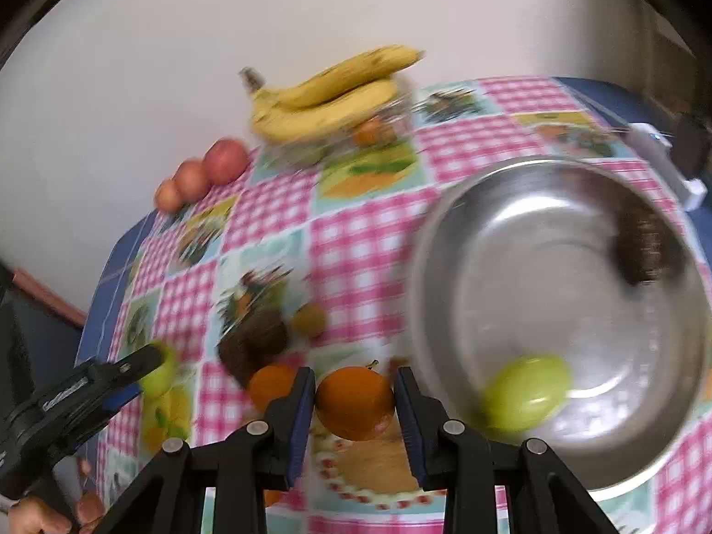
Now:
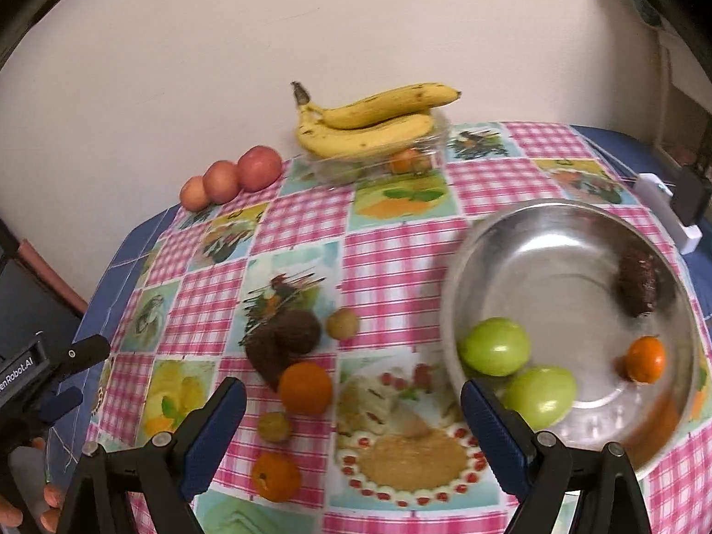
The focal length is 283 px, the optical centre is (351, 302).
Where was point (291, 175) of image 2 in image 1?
[259, 163]
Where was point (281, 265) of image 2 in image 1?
[250, 261]
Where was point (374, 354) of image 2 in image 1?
[346, 348]
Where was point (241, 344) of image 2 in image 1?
[217, 348]
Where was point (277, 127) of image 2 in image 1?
[240, 115]
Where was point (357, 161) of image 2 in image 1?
[319, 139]
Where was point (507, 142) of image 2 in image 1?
[483, 99]
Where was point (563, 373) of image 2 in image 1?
[552, 364]
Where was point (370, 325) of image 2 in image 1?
[340, 318]
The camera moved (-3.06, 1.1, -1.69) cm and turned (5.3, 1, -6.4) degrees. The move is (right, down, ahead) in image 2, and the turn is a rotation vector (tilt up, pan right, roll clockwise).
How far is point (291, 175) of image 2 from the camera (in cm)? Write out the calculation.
In image 1: (259, 163)
Lens distortion: too large to triangulate
Depth ≈ 42.8 cm
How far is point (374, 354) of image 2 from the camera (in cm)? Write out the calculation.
In image 1: (346, 348)
Lens distortion: small
Corrected for the turn = (346, 348) rotated by (-5.3, -1, 6.4) degrees = (334, 374)
Shift in x = 334 − 374 = -40 px
Pixels from centre = 334 − 351 = -17 px
Depth = (focal length × move right − pixels from centre × move ahead) ÷ shift = (283 × (-3.06) − (-17) × (-1.69)) ÷ (-40) = (-865.98 − 28.73) ÷ (-40) = -894.71 ÷ (-40) = 22.4 cm
